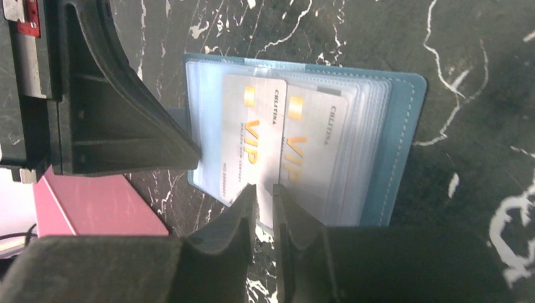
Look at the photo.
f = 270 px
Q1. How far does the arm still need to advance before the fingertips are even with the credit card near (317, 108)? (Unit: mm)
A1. 19 mm

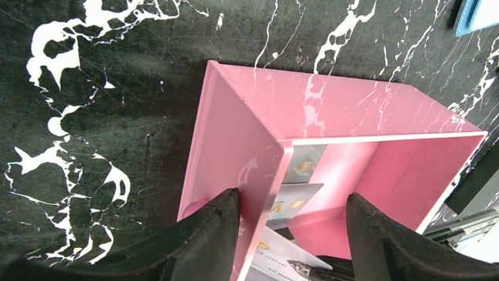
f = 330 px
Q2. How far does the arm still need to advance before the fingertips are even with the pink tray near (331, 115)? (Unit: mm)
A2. 31 mm

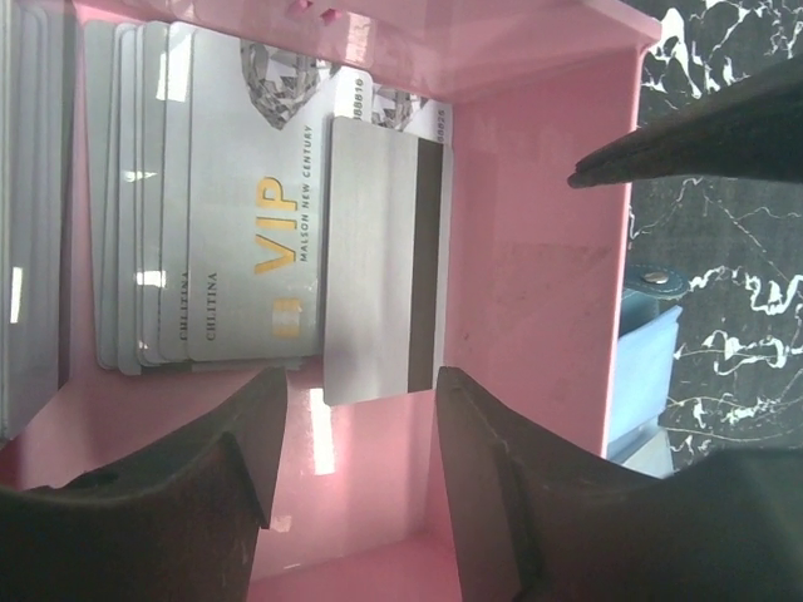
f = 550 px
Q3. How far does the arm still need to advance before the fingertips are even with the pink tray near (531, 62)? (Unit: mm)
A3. 51 mm

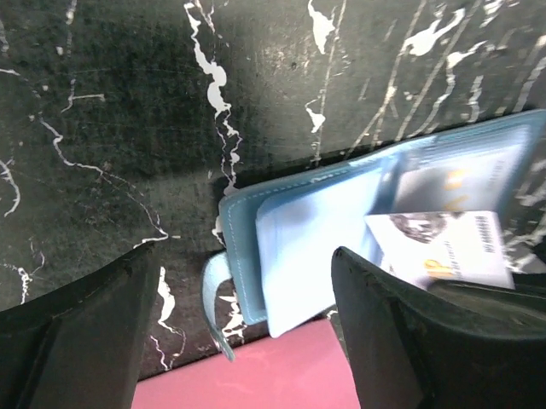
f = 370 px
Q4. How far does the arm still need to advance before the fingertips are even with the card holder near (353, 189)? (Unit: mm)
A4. 27 mm

